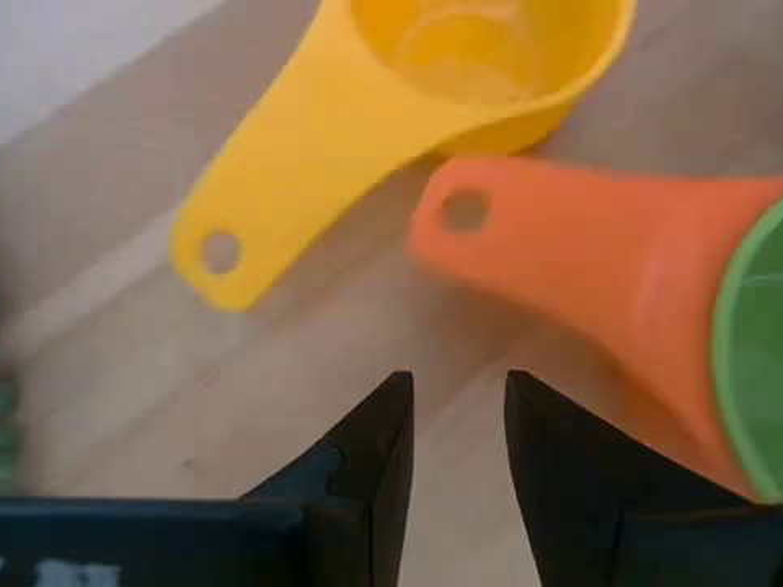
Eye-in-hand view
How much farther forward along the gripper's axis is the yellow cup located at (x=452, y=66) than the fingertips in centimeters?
8.3 centimetres
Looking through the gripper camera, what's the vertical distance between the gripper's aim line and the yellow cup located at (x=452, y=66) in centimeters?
up: 6.8 centimetres
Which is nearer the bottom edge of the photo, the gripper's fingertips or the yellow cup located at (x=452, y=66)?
the gripper's fingertips
